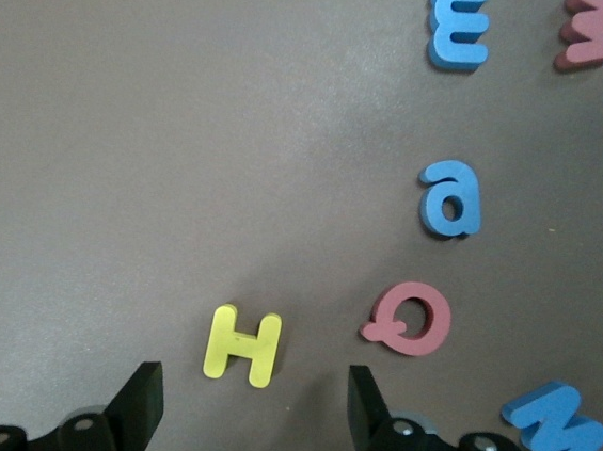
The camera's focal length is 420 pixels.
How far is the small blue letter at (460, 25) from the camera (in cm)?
18.4
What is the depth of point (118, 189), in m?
0.187
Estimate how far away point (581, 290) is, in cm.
18.7
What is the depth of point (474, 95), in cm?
18.9
